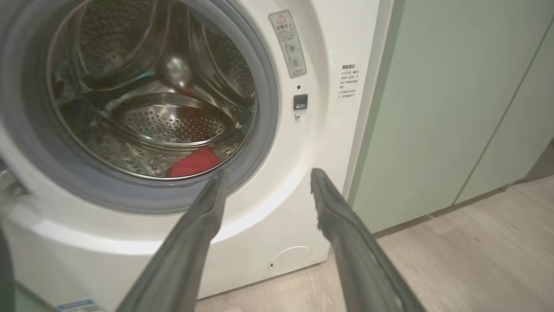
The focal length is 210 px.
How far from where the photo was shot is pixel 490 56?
379mm

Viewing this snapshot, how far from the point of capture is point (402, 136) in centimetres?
41.1

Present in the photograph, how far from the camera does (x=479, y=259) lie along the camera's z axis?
59.9 cm

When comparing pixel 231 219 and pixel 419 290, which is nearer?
pixel 231 219

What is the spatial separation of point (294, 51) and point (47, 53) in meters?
0.289

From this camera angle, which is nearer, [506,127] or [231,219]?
[231,219]

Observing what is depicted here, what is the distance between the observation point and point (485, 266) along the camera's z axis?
57.8 centimetres

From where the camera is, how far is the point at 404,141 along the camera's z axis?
0.422m

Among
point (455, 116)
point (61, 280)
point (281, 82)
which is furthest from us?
point (455, 116)

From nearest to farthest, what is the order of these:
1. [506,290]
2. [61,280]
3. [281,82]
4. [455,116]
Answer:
[281,82] → [61,280] → [455,116] → [506,290]

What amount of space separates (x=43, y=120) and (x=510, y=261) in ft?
3.629

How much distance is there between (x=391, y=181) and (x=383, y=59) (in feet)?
0.934

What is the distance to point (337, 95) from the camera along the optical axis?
308mm

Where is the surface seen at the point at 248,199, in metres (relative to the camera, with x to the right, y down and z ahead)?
(-0.051, 0.093, 0.399)

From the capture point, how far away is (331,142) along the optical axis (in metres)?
0.354

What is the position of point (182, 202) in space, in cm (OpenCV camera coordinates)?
(-16.1, 9.1, 36.7)

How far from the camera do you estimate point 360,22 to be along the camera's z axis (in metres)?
0.263

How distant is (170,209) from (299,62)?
0.312m

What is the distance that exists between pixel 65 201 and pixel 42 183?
39mm

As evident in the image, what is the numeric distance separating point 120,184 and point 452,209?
1025 mm

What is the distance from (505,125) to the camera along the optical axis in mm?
530

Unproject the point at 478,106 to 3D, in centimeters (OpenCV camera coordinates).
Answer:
(44.2, -9.5, 44.6)

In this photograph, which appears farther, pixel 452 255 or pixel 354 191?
pixel 452 255
